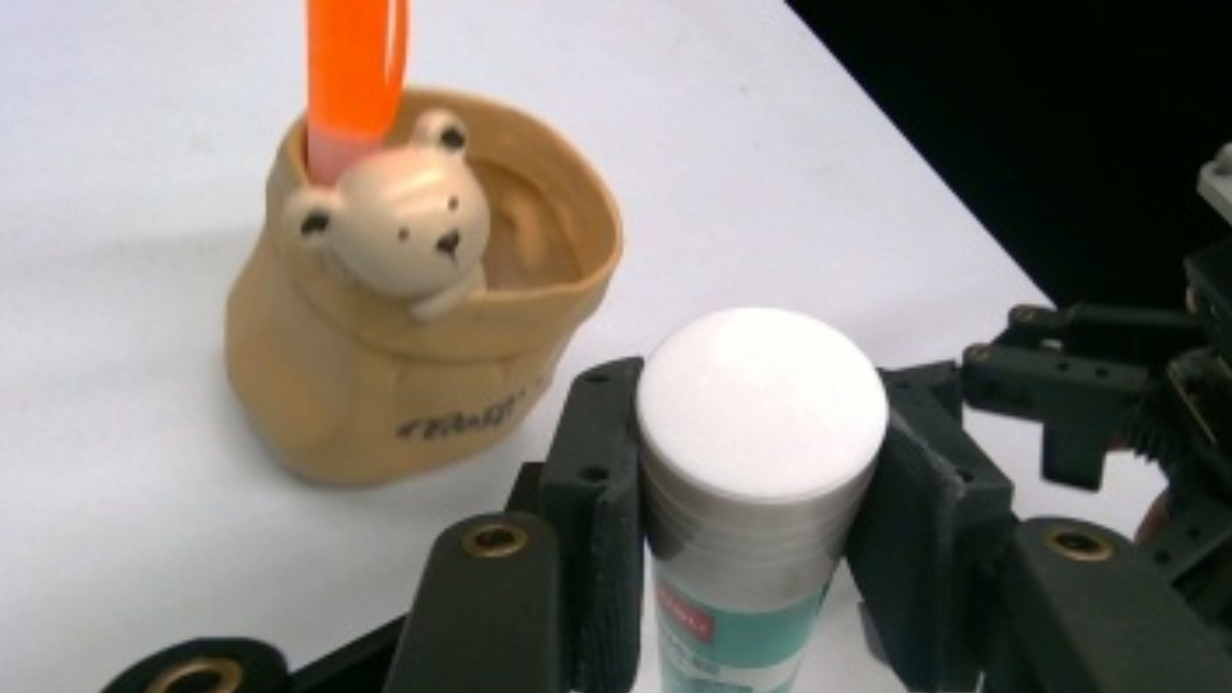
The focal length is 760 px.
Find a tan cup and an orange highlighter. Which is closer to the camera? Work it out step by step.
Tan cup: at (376, 393), depth: about 16.8 cm
Orange highlighter: at (365, 99), depth: about 14.0 cm
Depths: 14.0 < 16.8
Closer to the camera: orange highlighter
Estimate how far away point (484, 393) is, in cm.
18.4
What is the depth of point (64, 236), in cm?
20.1
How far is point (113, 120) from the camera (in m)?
0.23
